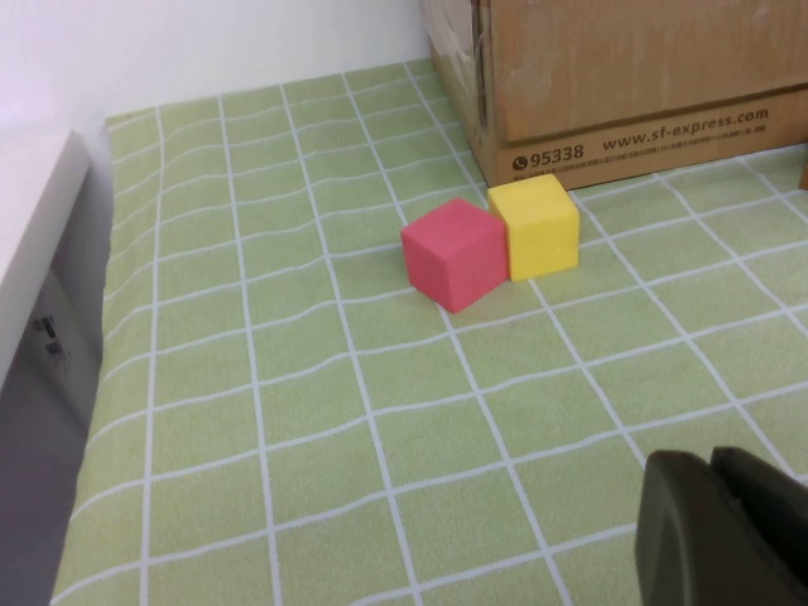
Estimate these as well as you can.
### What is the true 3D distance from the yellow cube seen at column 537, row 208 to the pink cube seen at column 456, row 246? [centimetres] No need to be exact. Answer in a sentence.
The pink cube seen at column 456, row 246 lies at a distance from the yellow cube seen at column 537, row 208 of about 5 cm.

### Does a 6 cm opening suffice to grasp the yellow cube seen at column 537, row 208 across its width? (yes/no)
yes

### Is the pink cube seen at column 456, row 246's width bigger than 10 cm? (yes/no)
no

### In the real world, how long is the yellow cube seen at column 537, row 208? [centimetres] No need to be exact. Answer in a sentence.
The physical length of the yellow cube seen at column 537, row 208 comes to roughly 5 cm.

